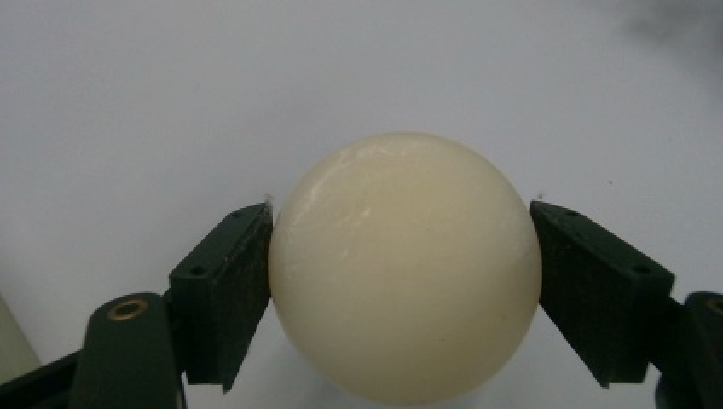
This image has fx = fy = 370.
Would you say the cream ball at pixel (406, 270) lies more than 4 cm from where the camera is?
(a) No
(b) Yes
b
How far does the surface at (135, 132) lie from the point of view of this shot?
(a) 12 cm
(b) 20 cm
b
At what distance from the camera does the surface at (290, 230) appear?
(a) 12 cm
(b) 17 cm
(c) 25 cm
(d) 8 cm
d
What's the distance to the surface at (560, 133) from the camera position?
(a) 84 cm
(b) 40 cm
(c) 19 cm
c
The surface at (282, 121) — depth?
(a) 12 cm
(b) 31 cm
(c) 20 cm
c
Where along the depth axis is the surface at (684, 247), counting from the camera?
(a) 35 cm
(b) 16 cm
b
How far does the surface at (393, 17) lie from the point of view of this shot?
(a) 16 cm
(b) 23 cm
b
